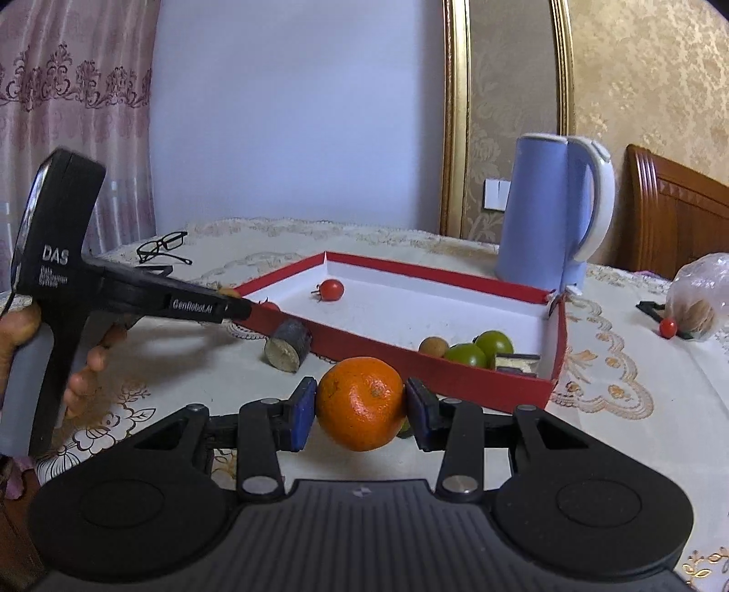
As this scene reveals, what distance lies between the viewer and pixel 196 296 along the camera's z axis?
168mm

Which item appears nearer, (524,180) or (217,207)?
(524,180)

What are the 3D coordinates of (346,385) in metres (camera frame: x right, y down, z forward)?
(-0.005, 0.030, 0.124)

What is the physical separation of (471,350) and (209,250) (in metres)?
0.553

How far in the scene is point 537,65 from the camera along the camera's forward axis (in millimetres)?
731

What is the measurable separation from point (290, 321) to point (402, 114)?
0.945 m

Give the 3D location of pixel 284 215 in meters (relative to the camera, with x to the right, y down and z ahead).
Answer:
(-0.266, -0.316, 1.169)

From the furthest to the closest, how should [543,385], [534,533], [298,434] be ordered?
[543,385] > [298,434] > [534,533]

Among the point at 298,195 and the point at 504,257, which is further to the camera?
the point at 298,195

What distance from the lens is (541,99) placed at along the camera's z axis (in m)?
0.771

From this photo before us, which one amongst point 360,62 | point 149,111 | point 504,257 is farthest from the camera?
point 149,111

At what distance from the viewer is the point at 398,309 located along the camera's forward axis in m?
0.374

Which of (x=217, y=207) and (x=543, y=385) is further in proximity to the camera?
(x=217, y=207)

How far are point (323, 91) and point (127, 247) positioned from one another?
30.92 inches

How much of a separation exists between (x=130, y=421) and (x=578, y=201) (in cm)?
54.3

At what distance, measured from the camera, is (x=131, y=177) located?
1151 mm

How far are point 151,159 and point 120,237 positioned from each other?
14.62 inches

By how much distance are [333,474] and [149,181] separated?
1524mm

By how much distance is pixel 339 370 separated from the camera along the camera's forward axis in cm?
13.1

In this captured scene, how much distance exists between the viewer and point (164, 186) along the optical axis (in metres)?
1.238

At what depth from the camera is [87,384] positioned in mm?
147

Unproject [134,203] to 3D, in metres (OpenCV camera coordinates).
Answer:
(-0.974, -0.437, 1.203)

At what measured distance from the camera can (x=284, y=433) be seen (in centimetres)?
9.1
